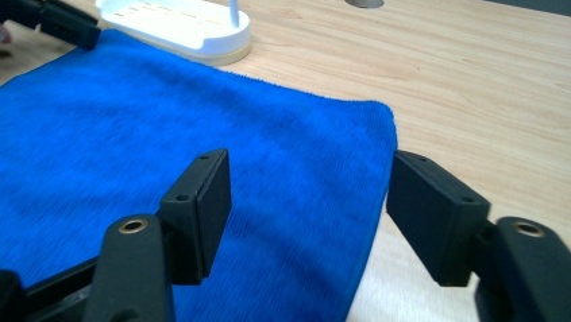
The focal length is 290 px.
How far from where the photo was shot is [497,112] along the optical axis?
22.8cm

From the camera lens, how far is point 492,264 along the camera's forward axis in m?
0.067

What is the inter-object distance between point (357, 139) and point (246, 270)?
111 millimetres

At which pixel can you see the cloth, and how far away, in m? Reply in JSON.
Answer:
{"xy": [135, 134], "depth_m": 0.202}

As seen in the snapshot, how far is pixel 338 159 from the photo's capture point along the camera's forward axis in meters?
0.186

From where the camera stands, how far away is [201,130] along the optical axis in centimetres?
20.4

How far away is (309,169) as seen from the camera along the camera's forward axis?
7.15 inches

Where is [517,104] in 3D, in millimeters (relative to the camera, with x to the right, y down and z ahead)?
(188, -46, 235)

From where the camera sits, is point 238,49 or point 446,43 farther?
point 446,43

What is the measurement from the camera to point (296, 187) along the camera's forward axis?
17.3 cm

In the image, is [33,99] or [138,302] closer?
[138,302]

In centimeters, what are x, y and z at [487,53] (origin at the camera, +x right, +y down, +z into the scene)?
(20.1, -10.8, 28.9)

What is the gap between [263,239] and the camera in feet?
0.499

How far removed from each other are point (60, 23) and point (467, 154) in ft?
1.124

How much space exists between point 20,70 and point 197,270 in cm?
29.5

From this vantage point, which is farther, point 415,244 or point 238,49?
point 238,49

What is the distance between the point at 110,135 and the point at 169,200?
159 millimetres

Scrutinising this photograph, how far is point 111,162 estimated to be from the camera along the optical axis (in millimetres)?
185
